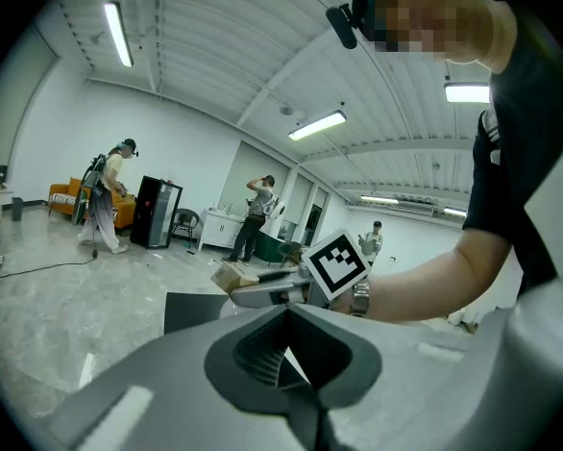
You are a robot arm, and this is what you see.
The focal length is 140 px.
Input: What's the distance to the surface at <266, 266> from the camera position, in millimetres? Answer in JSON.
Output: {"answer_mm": 2874}
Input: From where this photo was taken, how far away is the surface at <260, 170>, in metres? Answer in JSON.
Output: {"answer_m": 3.522}
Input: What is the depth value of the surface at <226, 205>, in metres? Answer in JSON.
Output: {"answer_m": 3.206}
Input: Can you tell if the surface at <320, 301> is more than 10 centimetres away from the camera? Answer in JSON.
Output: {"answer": true}
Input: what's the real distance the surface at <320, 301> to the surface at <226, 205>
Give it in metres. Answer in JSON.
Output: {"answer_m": 3.364}
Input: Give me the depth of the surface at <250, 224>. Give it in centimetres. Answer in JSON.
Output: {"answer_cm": 253.8}
